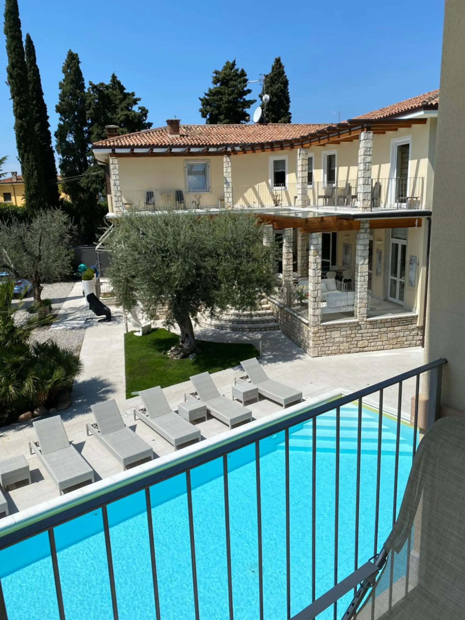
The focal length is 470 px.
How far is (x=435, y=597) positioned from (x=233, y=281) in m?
12.8

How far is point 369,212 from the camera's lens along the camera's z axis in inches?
634

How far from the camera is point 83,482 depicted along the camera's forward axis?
381 inches

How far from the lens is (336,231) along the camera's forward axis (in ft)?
55.0

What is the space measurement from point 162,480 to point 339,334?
15383 mm

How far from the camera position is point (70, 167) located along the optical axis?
40812 mm

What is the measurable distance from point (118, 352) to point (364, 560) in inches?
480

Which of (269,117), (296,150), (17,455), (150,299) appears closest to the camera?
(17,455)

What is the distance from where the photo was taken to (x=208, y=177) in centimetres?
2562

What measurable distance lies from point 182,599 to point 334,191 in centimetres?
1904

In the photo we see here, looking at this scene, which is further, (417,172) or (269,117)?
(269,117)

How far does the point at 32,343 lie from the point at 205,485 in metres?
7.86

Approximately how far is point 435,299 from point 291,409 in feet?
30.6

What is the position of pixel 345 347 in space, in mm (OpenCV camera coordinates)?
(4155, 1365, 17125)

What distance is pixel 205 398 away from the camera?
12883 millimetres

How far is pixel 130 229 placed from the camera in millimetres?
15984

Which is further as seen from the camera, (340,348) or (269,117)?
(269,117)

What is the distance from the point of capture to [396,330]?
57.3 ft

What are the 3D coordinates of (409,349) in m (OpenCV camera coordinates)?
(6.66, 1.50, 17.50)

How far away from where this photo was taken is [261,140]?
2583 cm

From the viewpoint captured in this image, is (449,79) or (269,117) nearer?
(449,79)

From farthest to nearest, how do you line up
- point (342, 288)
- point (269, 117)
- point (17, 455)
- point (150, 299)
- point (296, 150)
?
1. point (269, 117)
2. point (296, 150)
3. point (342, 288)
4. point (150, 299)
5. point (17, 455)

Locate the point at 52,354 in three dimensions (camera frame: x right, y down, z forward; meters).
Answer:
(-5.22, 1.29, 13.48)
